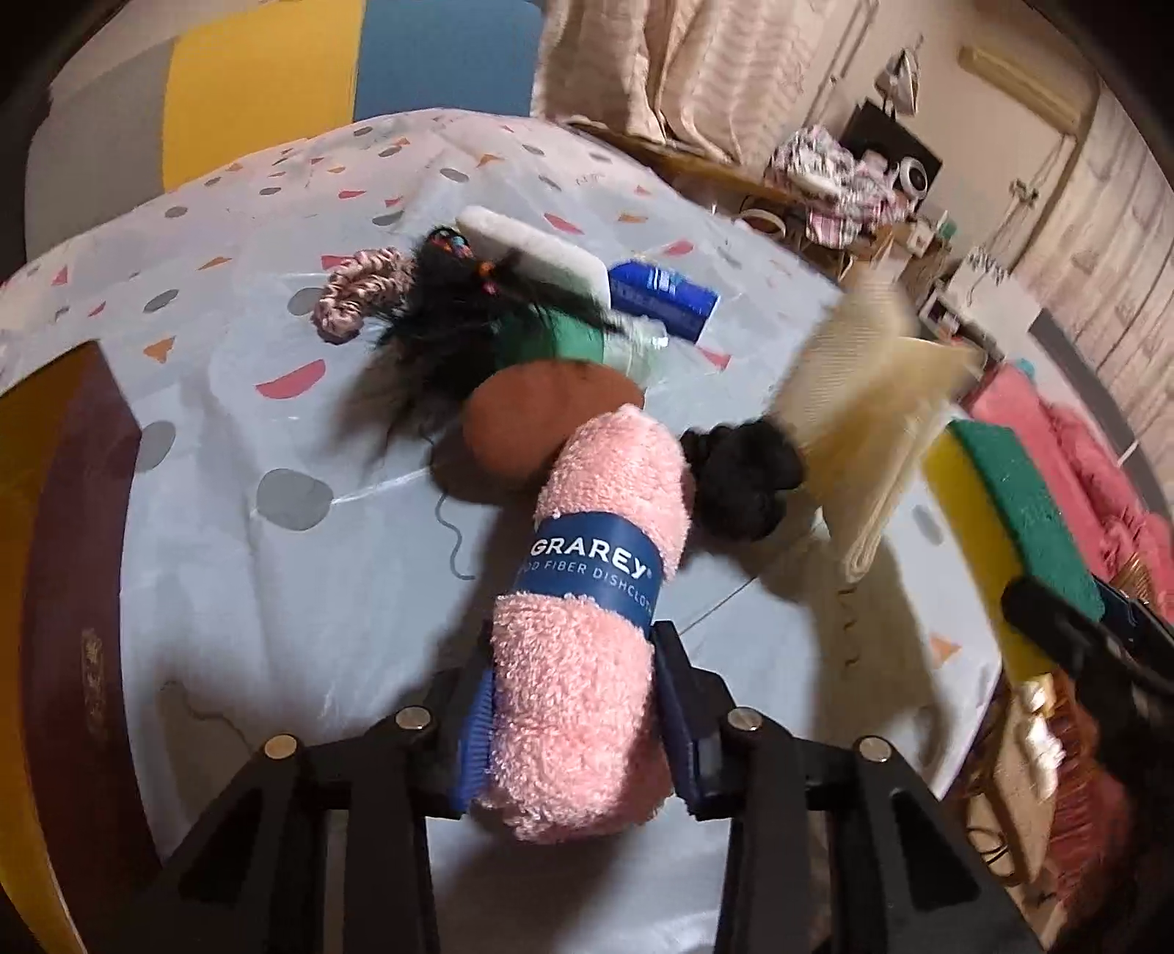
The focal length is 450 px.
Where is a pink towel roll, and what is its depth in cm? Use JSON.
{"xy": [580, 763], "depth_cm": 8.1}
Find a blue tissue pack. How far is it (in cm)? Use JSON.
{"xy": [646, 289], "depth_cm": 26.1}
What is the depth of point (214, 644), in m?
0.10
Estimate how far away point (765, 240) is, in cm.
51.3
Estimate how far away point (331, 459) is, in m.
0.16
